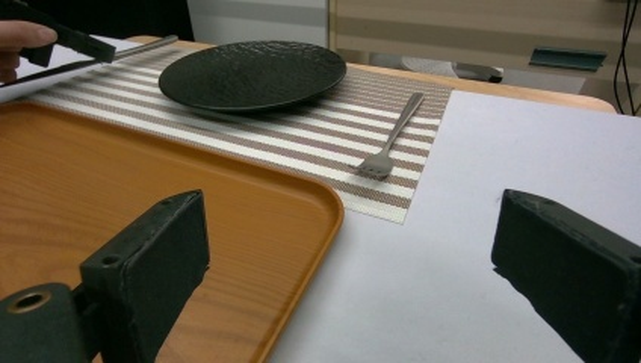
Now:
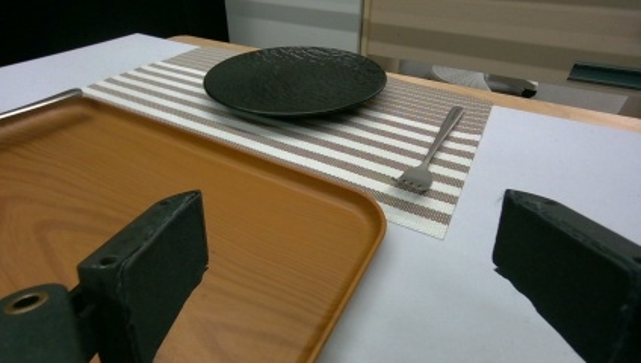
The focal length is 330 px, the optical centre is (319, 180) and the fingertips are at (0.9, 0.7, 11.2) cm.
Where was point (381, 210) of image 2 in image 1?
[339, 199]
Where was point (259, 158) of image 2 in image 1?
[218, 155]
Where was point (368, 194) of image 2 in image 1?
[327, 183]
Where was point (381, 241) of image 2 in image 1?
[339, 229]
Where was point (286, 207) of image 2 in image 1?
[244, 203]
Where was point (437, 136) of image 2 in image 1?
[397, 122]
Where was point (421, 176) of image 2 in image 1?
[381, 162]
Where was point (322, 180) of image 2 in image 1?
[282, 173]
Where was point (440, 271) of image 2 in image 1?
[399, 255]
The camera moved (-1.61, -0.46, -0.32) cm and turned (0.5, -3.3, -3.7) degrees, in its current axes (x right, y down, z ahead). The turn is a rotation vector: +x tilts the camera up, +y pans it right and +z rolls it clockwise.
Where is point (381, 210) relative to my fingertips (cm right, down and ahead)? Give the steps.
Match in image 1: (339, 199)
Lens distortion: small
Corrected for the turn = (339, 199) rotated by (-0.5, 3.3, 3.7) degrees = (357, 204)
Parallax in x = 357 - 381 = -24 px
Pixels from centre = 357 - 319 = 38 px
Depth = (focal length × move right - pixels from centre × move ahead) / parallax = (330 × (-1.61) - 38 × (-0.32)) / (-24) = (-531.3 - (-12.16)) / (-24) = -519.14 / (-24) = 21.6 cm
Right of the camera = (x - centre x) × depth / focal length = (381 - 319) × 21.6 / 330 = 4.1 cm
Down from the camera = (y - centre y) × depth / focal length = (210 - 180) × 21.6 / 330 = 2.0 cm
From the fingertips = (right, down, depth) - fingertips = (4.1, 2.0, 21.6) - (0.9, 0.7, 11.2) = (3.2, 1.3, 10.4) cm
Between the fingers? no
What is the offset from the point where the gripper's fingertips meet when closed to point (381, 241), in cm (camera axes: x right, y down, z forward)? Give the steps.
Match in image 1: (339, 229)
Lens distortion: small
Corrected for the turn = (339, 229) rotated by (-0.5, 3.3, 3.7) degrees = (355, 234)
Parallax in x = 355 - 381 = -26 px
Pixels from centre = 355 - 319 = 36 px
Depth = (focal length × move right - pixels from centre × move ahead) / parallax = (330 × (-1.61) - 36 × (-0.32)) / (-26) = (-531.3 - (-11.52)) / (-26) = -519.78 / (-26) = 20.0 cm
Right of the camera = (x - centre x) × depth / focal length = (381 - 319) × 20.0 / 330 = 3.8 cm
Down from the camera = (y - centre y) × depth / focal length = (241 - 180) × 20.0 / 330 = 3.7 cm
From the fingertips = (right, down, depth) - fingertips = (3.8, 3.7, 20.0) - (0.9, 0.7, 11.2) = (2.9, 3.0, 8.8) cm
Between the fingers? no
